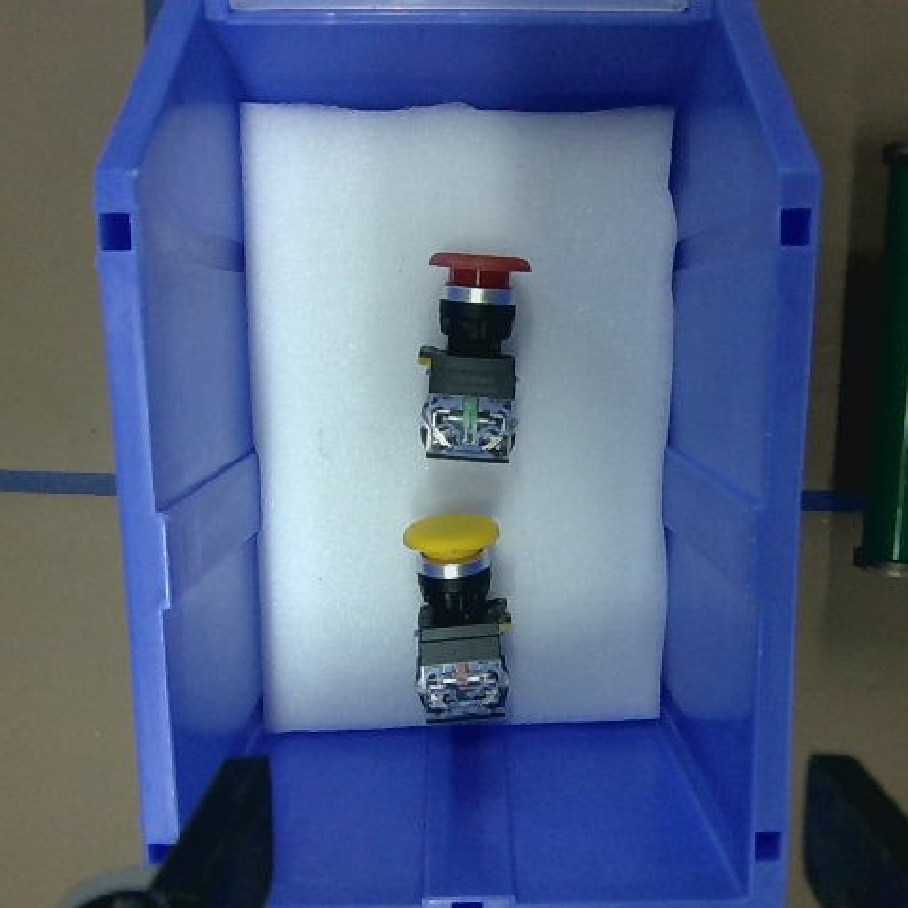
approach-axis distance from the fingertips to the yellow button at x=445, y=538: 188 millimetres.
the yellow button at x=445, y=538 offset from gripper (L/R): Left 27 millimetres.
